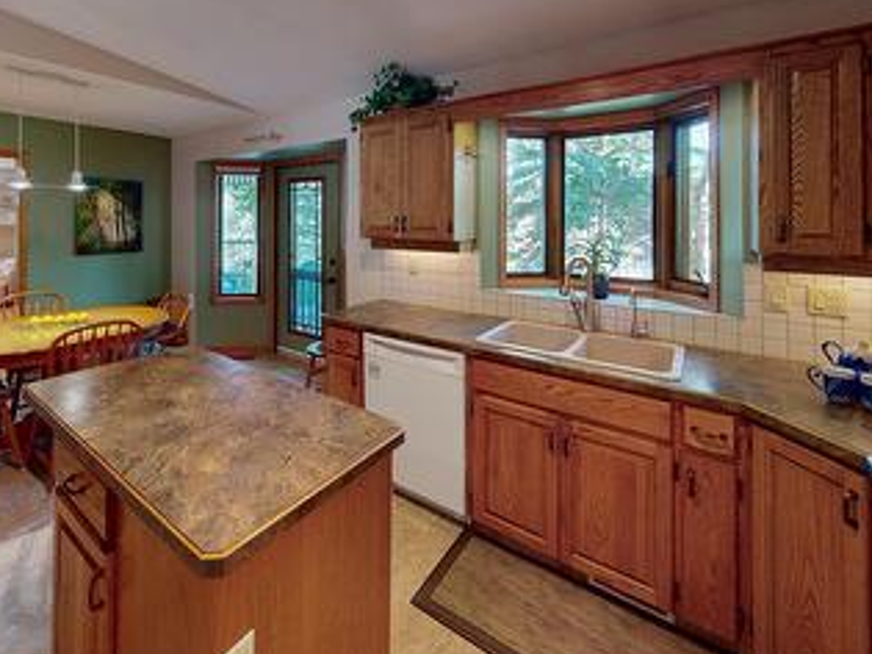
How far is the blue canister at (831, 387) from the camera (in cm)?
151.1
